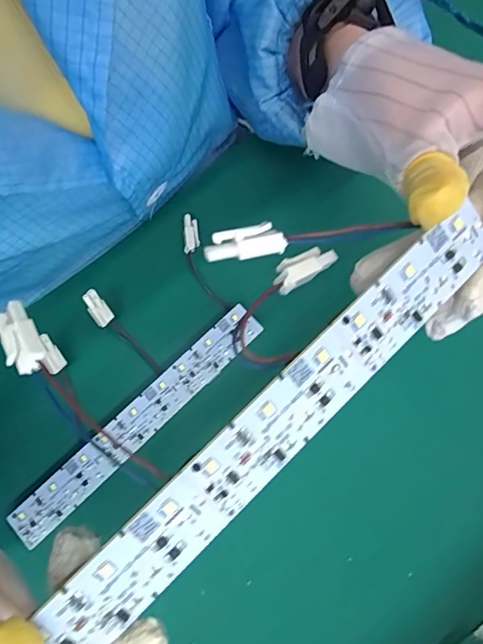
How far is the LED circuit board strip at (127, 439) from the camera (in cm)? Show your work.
Opposite edges: (13, 531), (244, 314)
Real span ≈ 20.2 cm
Span in pixels = √((244 − 13)² + (531 − 314)²) = 317 px
Focal length ≈ 470 px
Distance = focal length × real span / span in pixels = 470 × 20.2 / 317 = 29.9 cm
